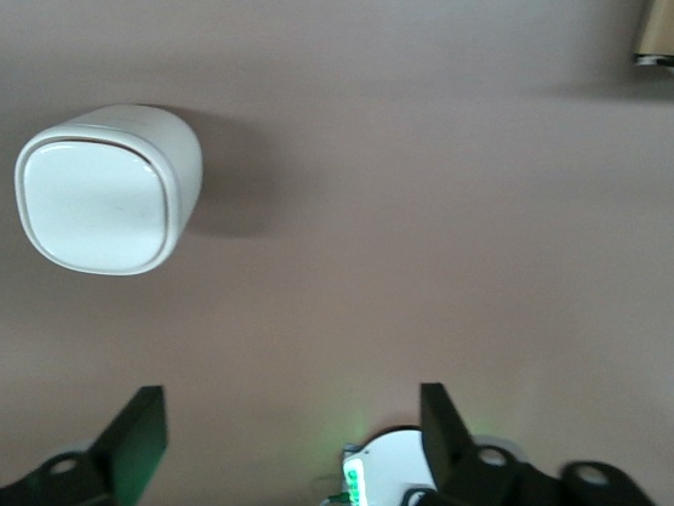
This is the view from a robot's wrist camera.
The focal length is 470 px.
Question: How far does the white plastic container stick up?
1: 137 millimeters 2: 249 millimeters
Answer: 1

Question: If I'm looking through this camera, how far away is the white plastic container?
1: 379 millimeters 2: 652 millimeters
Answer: 1

